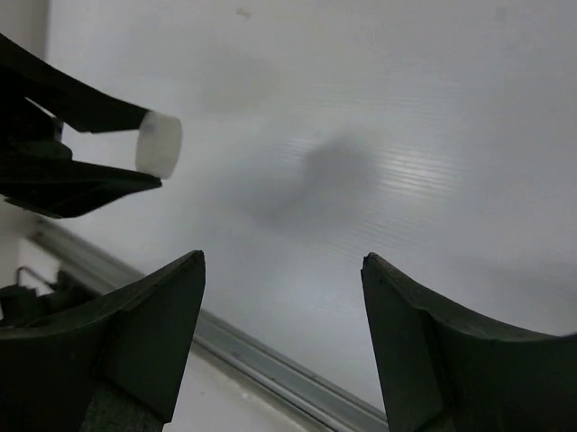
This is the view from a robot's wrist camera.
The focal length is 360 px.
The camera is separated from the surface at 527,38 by 26.9 centimeters.
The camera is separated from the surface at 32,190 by 23.6 centimeters.
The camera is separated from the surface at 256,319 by 42.8 centimeters.
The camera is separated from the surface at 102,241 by 61.8 centimeters.
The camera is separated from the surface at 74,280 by 65.9 centimeters.
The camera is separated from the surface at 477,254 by 29.3 centimeters.
